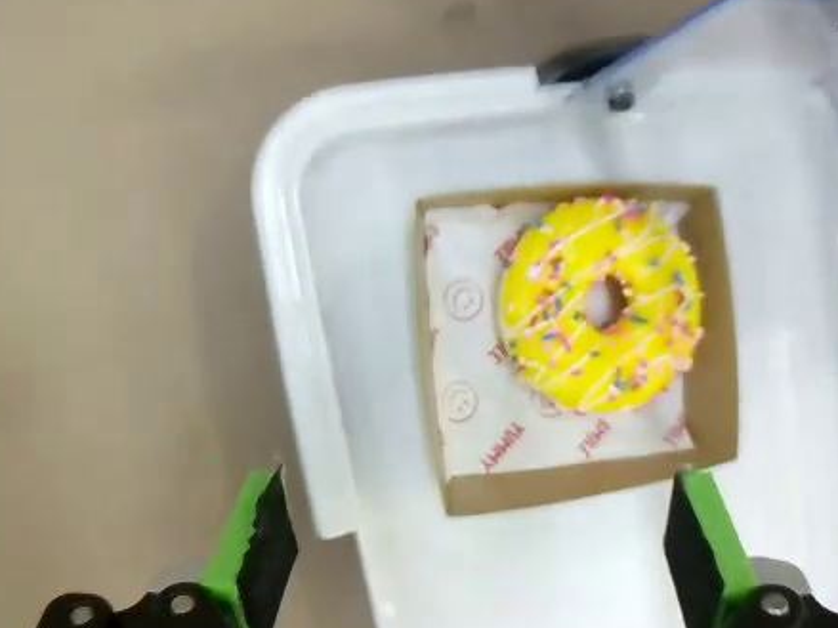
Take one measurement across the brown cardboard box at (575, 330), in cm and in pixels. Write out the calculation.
True size ≈ 13.3 cm
Edges: (561, 186), (592, 494)
Size in pixels = sqrt((592 - 561)^2 + (494 - 186)^2) = 310 px
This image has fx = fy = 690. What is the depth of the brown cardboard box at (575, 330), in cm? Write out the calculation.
Distance = focal length * true size / size in pixels = 690 * 13.3 / 310 = 29.6 cm
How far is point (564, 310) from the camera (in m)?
0.278
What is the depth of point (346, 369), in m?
0.285
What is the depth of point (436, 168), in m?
0.295
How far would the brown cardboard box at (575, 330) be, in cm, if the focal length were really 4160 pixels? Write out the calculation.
Distance = focal length * true size / size in pixels = 4160 * 13.3 / 310 = 178.5 cm
